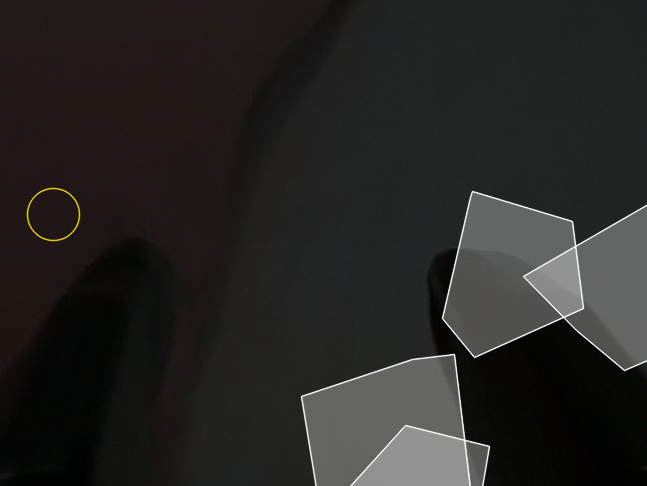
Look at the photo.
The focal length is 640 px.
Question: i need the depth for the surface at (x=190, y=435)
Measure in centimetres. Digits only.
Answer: 17.2

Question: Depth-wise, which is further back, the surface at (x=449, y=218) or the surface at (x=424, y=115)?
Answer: surface at (x=424, y=115)

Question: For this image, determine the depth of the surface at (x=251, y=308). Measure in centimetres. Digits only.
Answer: 19.9

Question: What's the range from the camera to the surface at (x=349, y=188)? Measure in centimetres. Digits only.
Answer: 24.1

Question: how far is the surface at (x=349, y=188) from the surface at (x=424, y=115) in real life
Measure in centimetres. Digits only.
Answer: 5.8

